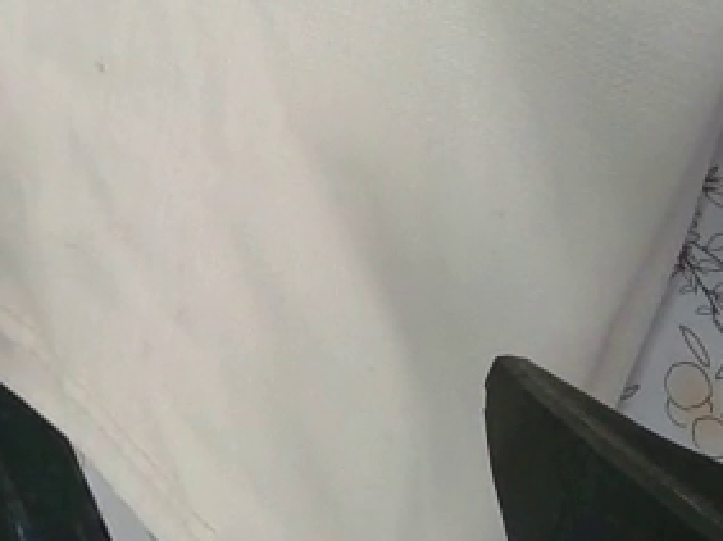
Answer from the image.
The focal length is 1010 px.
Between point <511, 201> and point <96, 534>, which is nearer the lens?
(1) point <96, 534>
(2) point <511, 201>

2

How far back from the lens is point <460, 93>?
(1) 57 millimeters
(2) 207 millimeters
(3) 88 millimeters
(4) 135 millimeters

2

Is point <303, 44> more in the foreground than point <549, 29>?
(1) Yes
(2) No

2

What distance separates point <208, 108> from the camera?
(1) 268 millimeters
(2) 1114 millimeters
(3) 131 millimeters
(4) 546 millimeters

1

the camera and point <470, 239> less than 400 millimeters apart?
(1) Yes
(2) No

1

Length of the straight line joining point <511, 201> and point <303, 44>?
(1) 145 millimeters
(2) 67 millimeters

2

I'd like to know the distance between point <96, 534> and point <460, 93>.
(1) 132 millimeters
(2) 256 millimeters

2

